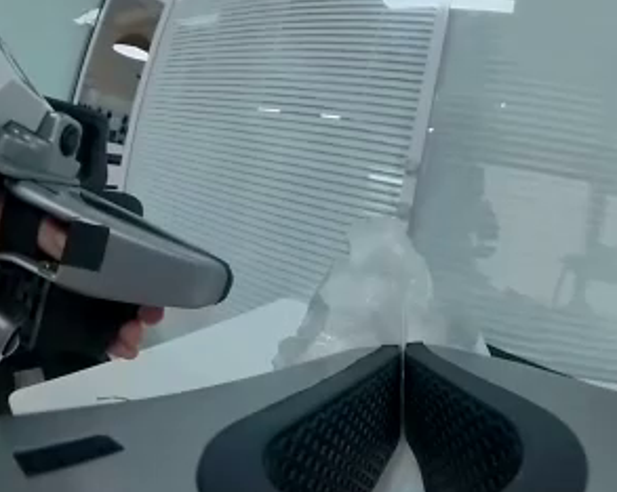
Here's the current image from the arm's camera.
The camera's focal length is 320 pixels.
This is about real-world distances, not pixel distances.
Going straight from the spot at column 525, row 240 to the spot at column 447, row 85 covers 14.7 inches.
In this image, the depth of the spot at column 601, row 177 is roughly 16.7 inches.
The picture puts the spot at column 359, row 343 at a depth of 4.7 inches.
